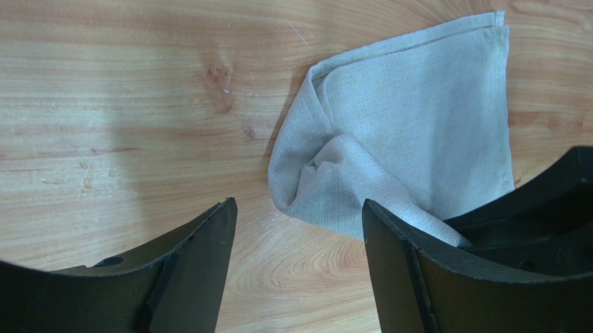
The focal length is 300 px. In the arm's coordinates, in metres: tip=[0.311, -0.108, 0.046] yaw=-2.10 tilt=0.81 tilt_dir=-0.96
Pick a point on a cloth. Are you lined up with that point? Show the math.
Cloth: at (392, 139)
Going straight down, the gripper lands at: (278, 193)
Offset right in the picture ≈ 0.089 m
Offset up in the picture ≈ 0.031 m
Picture right, in the arm's axes = (cos(yaw), sin(yaw)) = (cos(-2.10), sin(-2.10)) = (-0.505, -0.863)
Picture up, in the arm's axes = (-sin(yaw), cos(yaw)) = (0.863, -0.505)
Move = offset right * picture right + offset up * picture up = 0.089 * (-0.505, -0.863) + 0.031 * (0.863, -0.505) = (-0.018, -0.092) m
New position = tip + move = (0.311, -0.108) + (-0.018, -0.092) = (0.293, -0.200) m
Distance to move = sqrt((-0.018)^2 + (-0.092)^2) = 0.094 m
Lined up (within 0.02 m)? 0.094 >= 0.02, so no
